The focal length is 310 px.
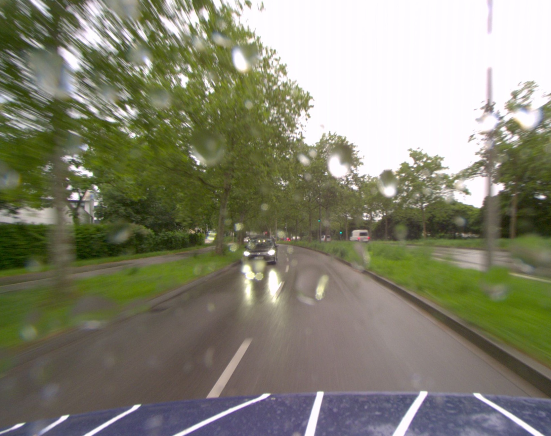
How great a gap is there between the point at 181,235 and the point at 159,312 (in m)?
41.4

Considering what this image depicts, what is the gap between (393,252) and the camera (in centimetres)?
1302

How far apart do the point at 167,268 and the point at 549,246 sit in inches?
814

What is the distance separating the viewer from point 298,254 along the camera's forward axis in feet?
84.5

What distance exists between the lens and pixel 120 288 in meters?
10.2

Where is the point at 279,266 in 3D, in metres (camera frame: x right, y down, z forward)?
(0.35, 2.72, 17.03)

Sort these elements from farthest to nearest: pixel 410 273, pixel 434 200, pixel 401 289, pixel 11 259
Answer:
pixel 434 200 → pixel 11 259 → pixel 410 273 → pixel 401 289

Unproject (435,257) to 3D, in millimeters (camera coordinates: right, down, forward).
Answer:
(5957, 1441, 10492)

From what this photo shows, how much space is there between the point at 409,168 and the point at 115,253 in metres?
32.1

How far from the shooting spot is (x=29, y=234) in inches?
747

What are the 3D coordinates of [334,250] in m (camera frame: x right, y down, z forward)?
(4.33, 2.34, 21.15)

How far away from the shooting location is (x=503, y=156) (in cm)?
1985

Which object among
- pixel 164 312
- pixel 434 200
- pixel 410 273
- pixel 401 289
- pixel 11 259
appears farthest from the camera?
pixel 434 200

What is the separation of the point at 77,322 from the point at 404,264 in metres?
10.1

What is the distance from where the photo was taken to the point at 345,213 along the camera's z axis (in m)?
69.5

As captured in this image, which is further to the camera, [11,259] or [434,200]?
[434,200]

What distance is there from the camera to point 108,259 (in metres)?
22.6

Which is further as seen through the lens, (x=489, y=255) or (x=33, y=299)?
(x=33, y=299)

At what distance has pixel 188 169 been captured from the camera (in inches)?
705

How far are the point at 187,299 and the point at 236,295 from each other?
1.39 m

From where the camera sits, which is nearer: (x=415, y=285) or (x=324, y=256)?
(x=415, y=285)

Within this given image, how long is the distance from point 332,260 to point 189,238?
125 ft

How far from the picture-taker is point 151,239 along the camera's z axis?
34199mm
